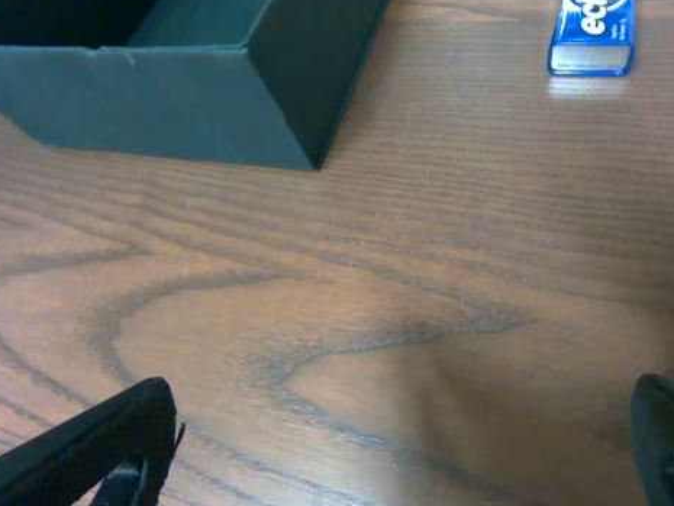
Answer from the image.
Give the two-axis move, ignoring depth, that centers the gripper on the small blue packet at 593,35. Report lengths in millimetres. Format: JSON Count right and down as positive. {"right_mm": 94, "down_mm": -69}
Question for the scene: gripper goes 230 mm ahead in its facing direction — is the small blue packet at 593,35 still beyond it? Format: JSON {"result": false}
